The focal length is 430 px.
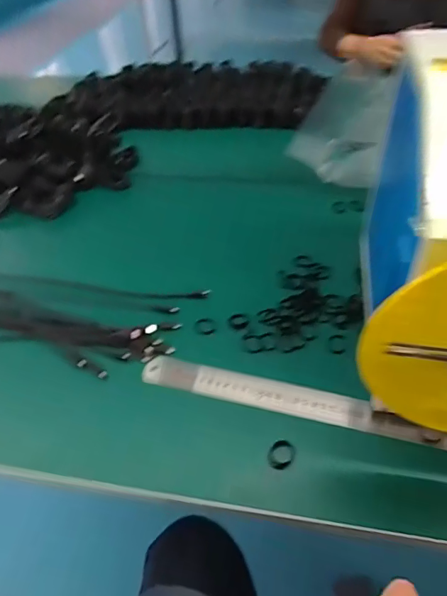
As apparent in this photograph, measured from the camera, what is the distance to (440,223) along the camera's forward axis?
0.298 meters

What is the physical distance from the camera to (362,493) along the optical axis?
25.32 inches

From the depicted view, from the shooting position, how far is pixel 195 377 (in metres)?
0.514

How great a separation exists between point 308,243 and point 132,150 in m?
0.479

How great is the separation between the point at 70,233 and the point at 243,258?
0.316 metres

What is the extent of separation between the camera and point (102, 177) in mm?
882

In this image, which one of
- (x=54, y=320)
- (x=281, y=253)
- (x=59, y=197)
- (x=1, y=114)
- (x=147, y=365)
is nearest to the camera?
(x=147, y=365)

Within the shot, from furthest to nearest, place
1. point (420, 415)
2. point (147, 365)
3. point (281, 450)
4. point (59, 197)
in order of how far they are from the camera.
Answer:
point (59, 197) → point (147, 365) → point (281, 450) → point (420, 415)

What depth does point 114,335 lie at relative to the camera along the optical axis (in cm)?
54.2

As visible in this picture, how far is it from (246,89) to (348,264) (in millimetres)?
615

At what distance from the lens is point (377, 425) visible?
0.462m

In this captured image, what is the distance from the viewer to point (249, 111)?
3.346 feet

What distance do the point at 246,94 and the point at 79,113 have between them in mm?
405

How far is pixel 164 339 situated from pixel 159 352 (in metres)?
0.022

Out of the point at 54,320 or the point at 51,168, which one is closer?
the point at 54,320

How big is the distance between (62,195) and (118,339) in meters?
0.413

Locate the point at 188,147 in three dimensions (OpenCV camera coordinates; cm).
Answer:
(-7.9, -34.1, 97.8)

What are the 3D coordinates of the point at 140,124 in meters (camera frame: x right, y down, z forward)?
(-0.199, -0.417, 1.042)

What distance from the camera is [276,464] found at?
16.69 inches

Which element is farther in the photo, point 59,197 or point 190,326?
point 59,197

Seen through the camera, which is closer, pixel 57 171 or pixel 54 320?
pixel 54 320

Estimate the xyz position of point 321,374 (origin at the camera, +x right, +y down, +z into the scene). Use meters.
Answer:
(0.116, 0.091, 0.516)

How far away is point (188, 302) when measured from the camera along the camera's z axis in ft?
1.971
